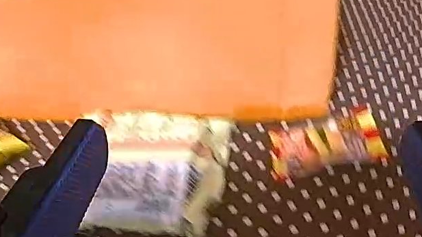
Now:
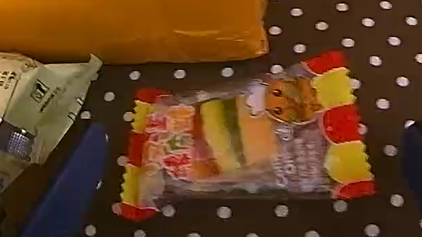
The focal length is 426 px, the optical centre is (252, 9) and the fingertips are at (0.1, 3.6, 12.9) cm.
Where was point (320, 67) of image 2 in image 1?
[358, 111]
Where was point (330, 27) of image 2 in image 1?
[365, 95]
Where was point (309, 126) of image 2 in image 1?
[357, 131]
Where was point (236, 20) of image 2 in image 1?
[314, 91]
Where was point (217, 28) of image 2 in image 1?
[303, 96]
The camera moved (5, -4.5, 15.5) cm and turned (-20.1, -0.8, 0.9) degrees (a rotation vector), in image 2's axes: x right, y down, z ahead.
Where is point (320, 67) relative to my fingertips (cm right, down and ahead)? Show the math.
Same point in image 1: (358, 111)
Lens distortion: too large to triangulate
Estimated depth: about 12.4 cm
Right of the camera = (x - centre x) * depth / focal length = (320 - 252) * 12.4 / 426 = 2.0 cm
Down from the camera = (y - centre y) * depth / focal length = (67 - 9) * 12.4 / 426 = 1.7 cm
From the fingertips = (right, down, depth) - fingertips = (2.0, 1.7, 12.4) - (0.1, 3.6, 12.9) = (1.9, -1.9, -0.5) cm
Between the fingers? no
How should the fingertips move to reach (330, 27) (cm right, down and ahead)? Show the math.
Same point in image 1: (365, 95)
Lens distortion: too large to triangulate
Estimated depth: about 14.9 cm
Right of the camera = (x - centre x) * depth / focal length = (330 - 252) * 14.9 / 426 = 2.7 cm
Down from the camera = (y - centre y) * depth / focal length = (27 - 9) * 14.9 / 426 = 0.6 cm
From the fingertips = (right, down, depth) - fingertips = (2.7, 0.6, 14.9) - (0.1, 3.6, 12.9) = (2.6, -3.0, 2.0) cm
Between the fingers? no
